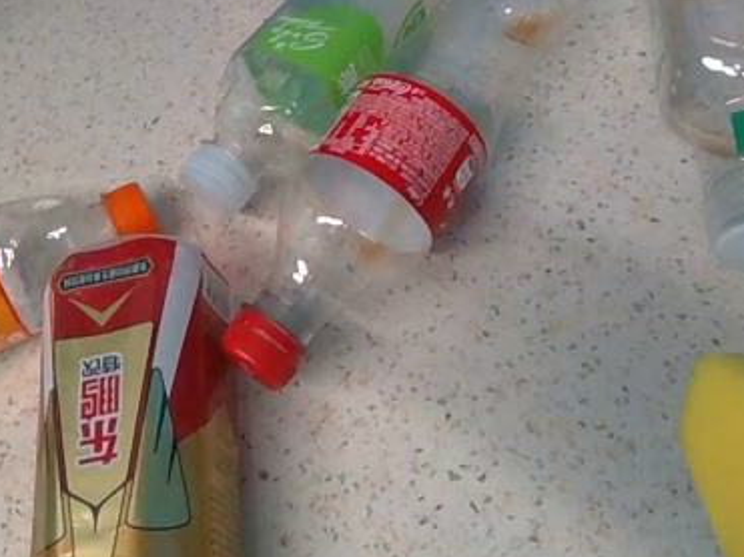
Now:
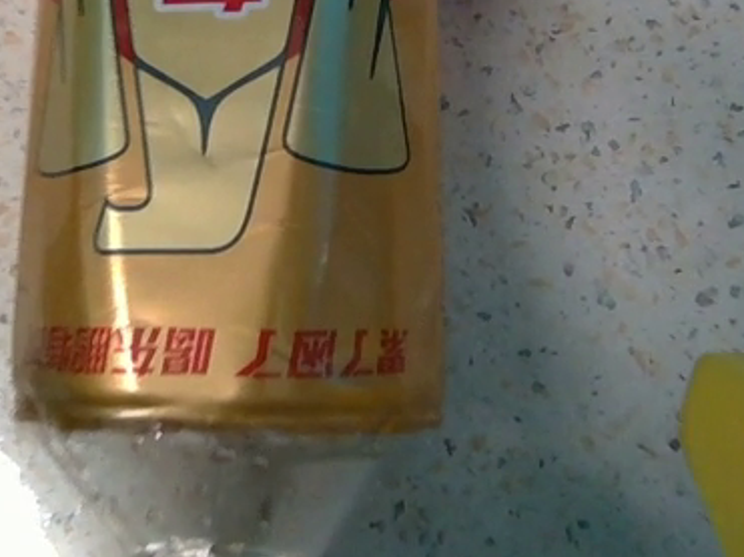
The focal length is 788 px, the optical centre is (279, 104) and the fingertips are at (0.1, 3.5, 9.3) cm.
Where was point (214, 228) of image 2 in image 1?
out of view
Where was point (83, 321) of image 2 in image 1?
out of view
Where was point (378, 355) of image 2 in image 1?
out of view
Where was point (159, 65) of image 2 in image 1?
[77, 493]
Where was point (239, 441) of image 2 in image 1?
out of view
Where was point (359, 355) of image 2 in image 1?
out of view
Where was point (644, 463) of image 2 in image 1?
out of view
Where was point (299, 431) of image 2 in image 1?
out of view
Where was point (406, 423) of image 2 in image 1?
out of view
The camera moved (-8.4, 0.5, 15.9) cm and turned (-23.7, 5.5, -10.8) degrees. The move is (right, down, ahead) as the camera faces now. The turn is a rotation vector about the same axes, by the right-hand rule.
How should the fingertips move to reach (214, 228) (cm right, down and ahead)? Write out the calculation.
Same point in image 1: out of view, so can't triangulate
Depth by eye ≈ 9.7 cm
Right of the camera = (x - centre x) * depth / focal length = (214 - 279) * 9.7 / 788 = -0.8 cm
Down from the camera = (y - centre y) * depth / focal length = (228 - 104) * 9.7 / 788 = 1.5 cm
Offset = (right, down, depth) - fingertips = (-0.8, 1.5, 9.7) - (0.1, 3.5, 9.3) = (-0.9, -2.0, 0.4) cm
Between the fingers? maybe
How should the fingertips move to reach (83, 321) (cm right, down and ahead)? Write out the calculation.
Same point in image 1: out of view, so can't triangulate
Depth by eye ≈ 9.8 cm
Right of the camera = (x - centre x) * depth / focal length = (83 - 279) * 9.8 / 788 = -2.4 cm
Down from the camera = (y - centre y) * depth / focal length = (321 - 104) * 9.8 / 788 = 2.7 cm
Offset = (right, down, depth) - fingertips = (-2.4, 2.7, 9.8) - (0.1, 3.5, 9.3) = (-2.5, -0.8, 0.5) cm
Between the fingers? maybe
